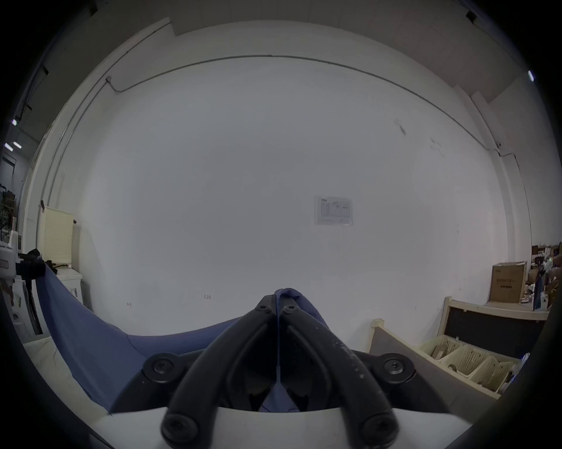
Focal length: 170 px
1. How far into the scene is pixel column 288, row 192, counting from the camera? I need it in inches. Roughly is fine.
35in.
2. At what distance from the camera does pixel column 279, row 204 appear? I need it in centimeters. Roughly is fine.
88cm.
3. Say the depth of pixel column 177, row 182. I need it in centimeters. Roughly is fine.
86cm.
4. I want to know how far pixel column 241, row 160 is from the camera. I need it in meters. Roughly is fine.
0.90m.
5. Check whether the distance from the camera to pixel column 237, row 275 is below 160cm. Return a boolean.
True
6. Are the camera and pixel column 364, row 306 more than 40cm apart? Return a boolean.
True
